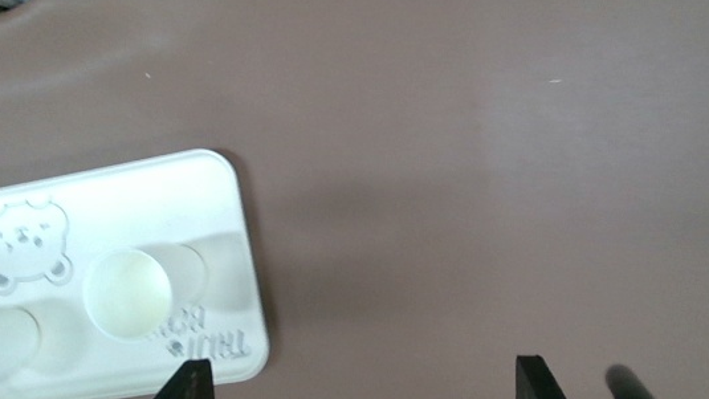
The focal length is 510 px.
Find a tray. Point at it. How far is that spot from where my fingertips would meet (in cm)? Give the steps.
Where the fingertips would meet: at (364, 365), depth ≈ 16.4 cm
Tray: at (231, 207), depth ≈ 48.1 cm
Ahead = object depth − fingertip depth = 48.1 − 16.4 = 31.7 cm
Right of the fingertips ≈ -14.6 cm
Down from the fingertips ≈ -3.2 cm
Straight-line distance = √(ahead² + right² + down²) = √(31.7² + (-14.6)² + (-3.2)²) = 35.0 cm
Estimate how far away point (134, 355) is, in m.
0.498
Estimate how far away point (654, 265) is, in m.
0.445
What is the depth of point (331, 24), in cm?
47.0
